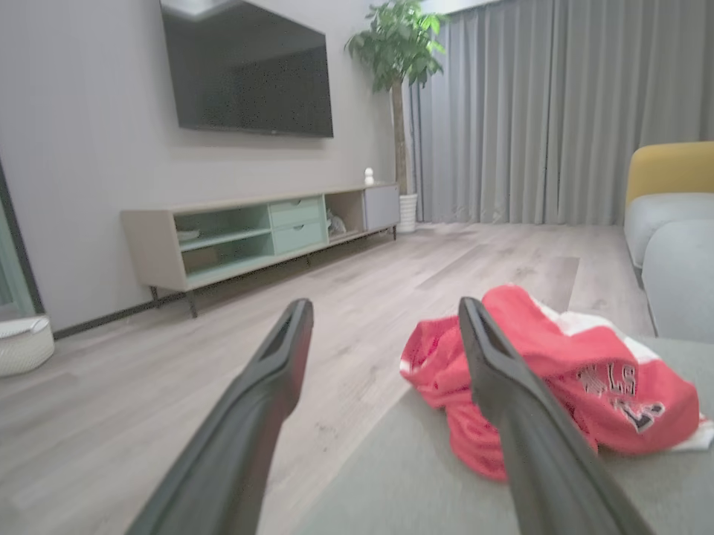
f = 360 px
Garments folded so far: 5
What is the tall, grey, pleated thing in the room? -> A curtain.
Find the real distance, not the image one, between the dark TV located at (248, 71) and the low cabinet located at (245, 231). -> Looks like 0.96 m.
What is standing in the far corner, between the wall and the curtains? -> A tall potted plant.
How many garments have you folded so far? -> I have folded 5 garments so far.
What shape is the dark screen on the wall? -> Rectangular.
Depth estimate for the dark TV located at (248, 71), please. -> About 2.19 m from the camera.
